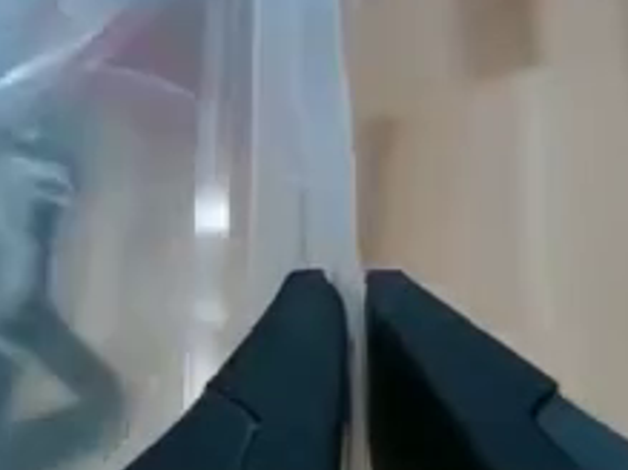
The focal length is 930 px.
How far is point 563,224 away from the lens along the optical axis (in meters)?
0.35

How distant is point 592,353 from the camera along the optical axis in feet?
1.07

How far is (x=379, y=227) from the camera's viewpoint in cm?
39.9

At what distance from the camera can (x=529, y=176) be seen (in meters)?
0.37

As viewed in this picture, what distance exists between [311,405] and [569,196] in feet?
0.99

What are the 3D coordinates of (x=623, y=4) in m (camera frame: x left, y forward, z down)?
(-0.128, 0.389, -0.097)

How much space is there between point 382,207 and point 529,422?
1.090ft

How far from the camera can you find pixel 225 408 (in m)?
0.07

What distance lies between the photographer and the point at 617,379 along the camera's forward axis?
1.041 ft

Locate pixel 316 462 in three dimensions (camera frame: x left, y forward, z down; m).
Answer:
(0.000, 0.066, 0.016)

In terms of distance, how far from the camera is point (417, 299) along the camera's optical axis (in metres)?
0.10

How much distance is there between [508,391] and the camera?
7.7cm

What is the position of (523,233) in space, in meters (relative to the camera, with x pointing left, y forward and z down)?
(-0.079, 0.361, -0.001)

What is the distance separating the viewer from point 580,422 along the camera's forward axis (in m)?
0.07

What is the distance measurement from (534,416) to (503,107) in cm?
33.5

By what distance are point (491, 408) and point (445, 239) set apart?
1.010 ft
